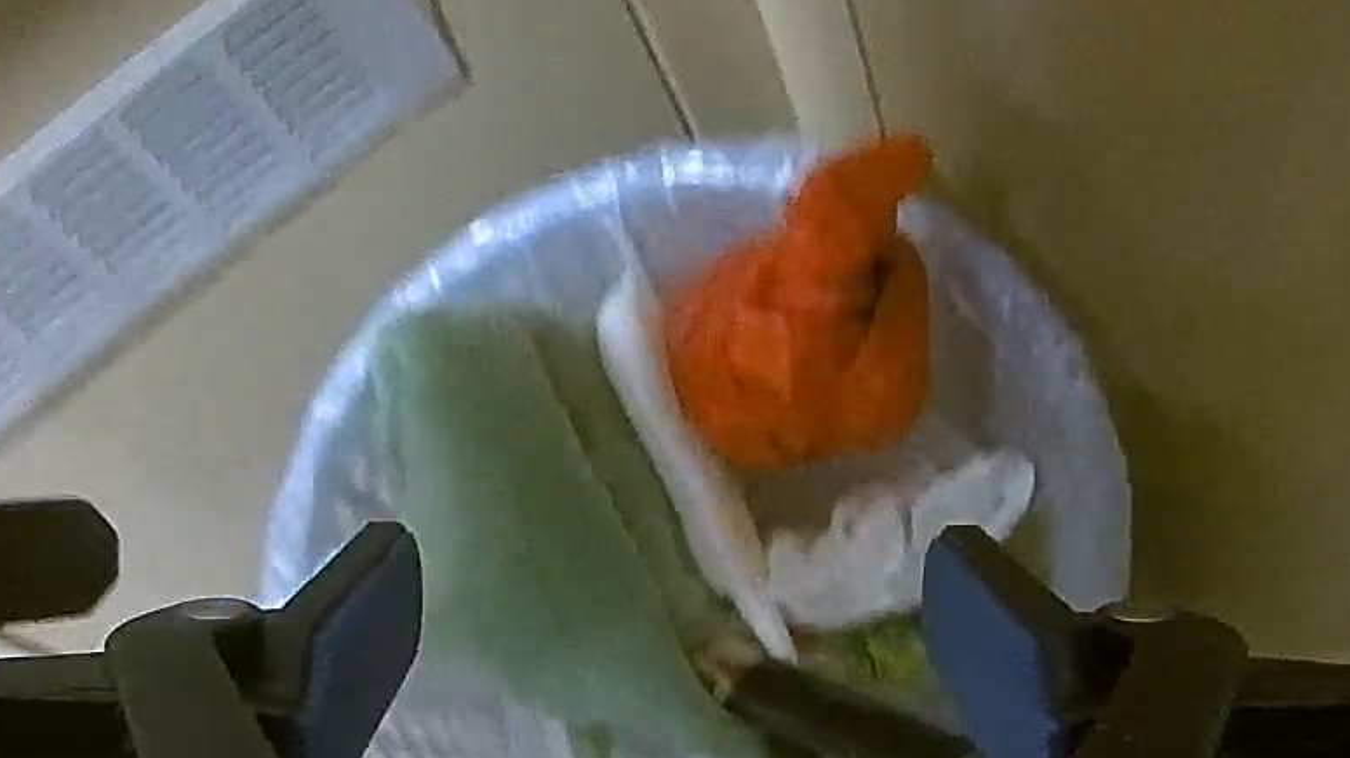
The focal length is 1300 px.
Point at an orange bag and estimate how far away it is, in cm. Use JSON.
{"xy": [795, 352], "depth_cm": 32.0}
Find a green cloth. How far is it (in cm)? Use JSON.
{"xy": [534, 571], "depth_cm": 33.6}
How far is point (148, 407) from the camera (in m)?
0.44
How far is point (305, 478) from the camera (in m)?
0.39
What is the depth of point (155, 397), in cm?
43.7
